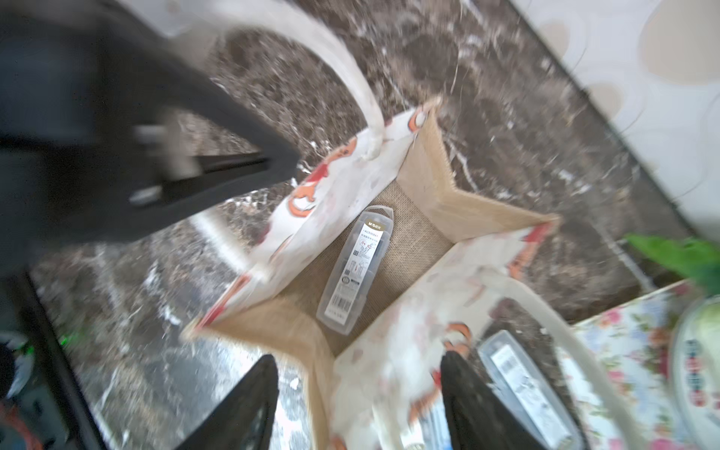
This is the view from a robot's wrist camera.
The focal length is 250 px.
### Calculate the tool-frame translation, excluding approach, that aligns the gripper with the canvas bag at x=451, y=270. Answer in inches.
It's 3.5 in right and 2.5 in down in the gripper's frame.

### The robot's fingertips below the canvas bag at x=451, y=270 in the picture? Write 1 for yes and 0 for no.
1.

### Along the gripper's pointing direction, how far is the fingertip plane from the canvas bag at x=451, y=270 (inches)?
5.6 in ahead.

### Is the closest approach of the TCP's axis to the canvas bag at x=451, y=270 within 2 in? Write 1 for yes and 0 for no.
0

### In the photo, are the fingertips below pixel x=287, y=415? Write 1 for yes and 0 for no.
0.

